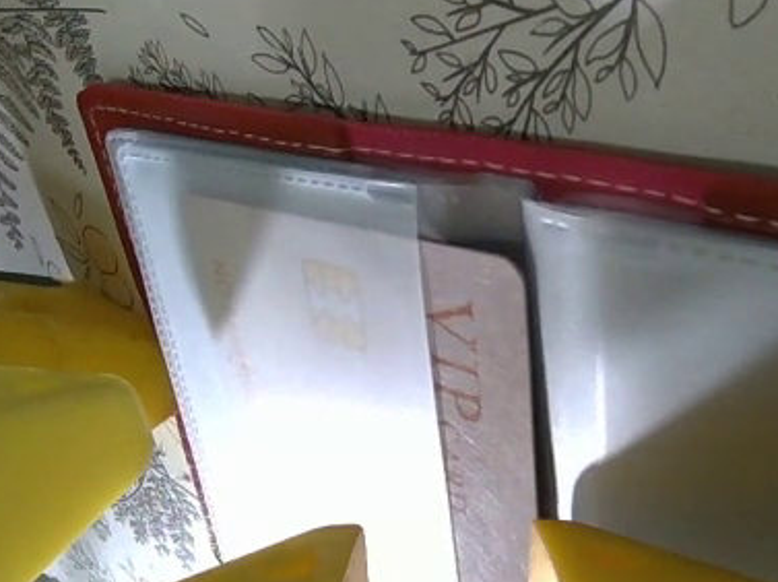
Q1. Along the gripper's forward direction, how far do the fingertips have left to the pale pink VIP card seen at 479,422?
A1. 0.014 metres

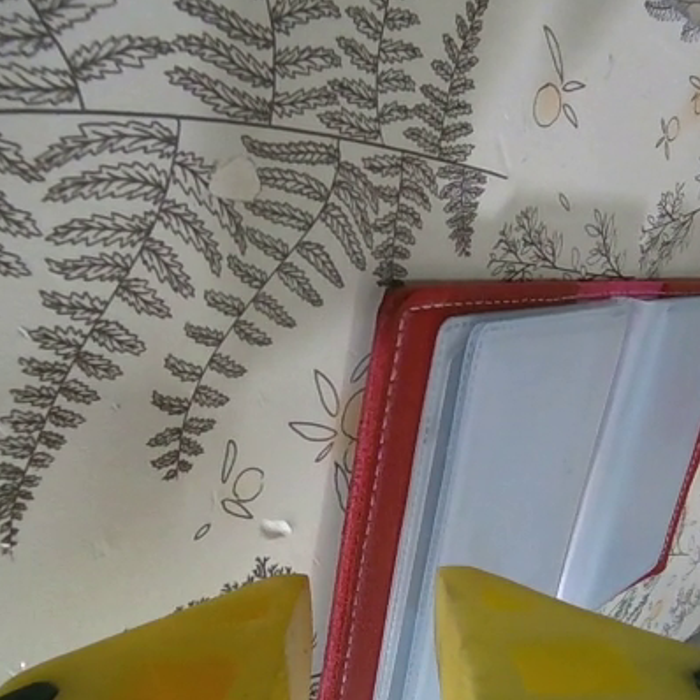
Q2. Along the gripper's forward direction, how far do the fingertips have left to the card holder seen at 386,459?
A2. 0.030 metres

